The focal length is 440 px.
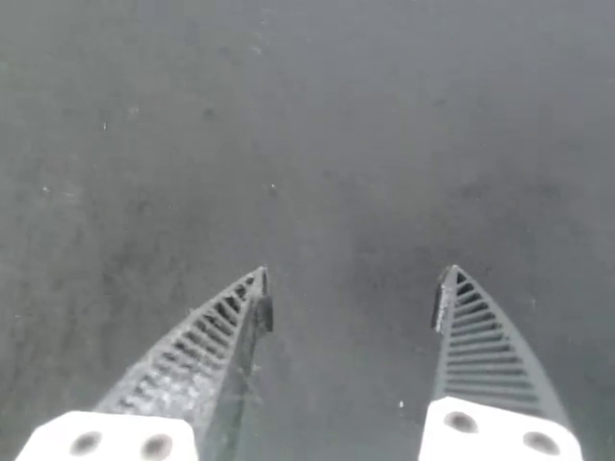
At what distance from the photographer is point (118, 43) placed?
0.876 ft

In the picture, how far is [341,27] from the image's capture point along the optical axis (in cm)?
26.1

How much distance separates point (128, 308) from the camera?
20.5 centimetres

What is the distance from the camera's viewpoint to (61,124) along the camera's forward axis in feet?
0.81

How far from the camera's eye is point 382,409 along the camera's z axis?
0.18 m

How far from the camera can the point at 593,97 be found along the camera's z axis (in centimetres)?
23.5

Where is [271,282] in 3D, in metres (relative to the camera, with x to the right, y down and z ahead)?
(-0.014, 0.028, 0.205)

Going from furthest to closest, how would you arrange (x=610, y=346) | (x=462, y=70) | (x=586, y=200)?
1. (x=462, y=70)
2. (x=586, y=200)
3. (x=610, y=346)

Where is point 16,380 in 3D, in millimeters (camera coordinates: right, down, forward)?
(-128, 70, 195)

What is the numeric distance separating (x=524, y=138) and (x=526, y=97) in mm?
27

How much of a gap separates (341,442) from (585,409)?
10.0 cm

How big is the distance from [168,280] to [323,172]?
0.307ft

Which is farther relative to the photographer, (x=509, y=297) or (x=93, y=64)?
(x=93, y=64)

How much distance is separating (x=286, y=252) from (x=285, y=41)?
0.431ft

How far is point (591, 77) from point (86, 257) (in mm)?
284

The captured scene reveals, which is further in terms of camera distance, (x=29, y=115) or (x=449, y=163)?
(x=29, y=115)

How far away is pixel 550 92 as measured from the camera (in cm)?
23.7

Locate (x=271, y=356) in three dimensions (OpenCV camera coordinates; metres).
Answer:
(-0.014, 0.058, 0.192)

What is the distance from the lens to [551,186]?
0.706 feet

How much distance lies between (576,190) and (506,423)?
17.8 centimetres

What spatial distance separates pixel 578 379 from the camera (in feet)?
0.59

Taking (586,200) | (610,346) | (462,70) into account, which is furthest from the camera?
(462,70)

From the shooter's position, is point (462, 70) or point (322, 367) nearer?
point (322, 367)
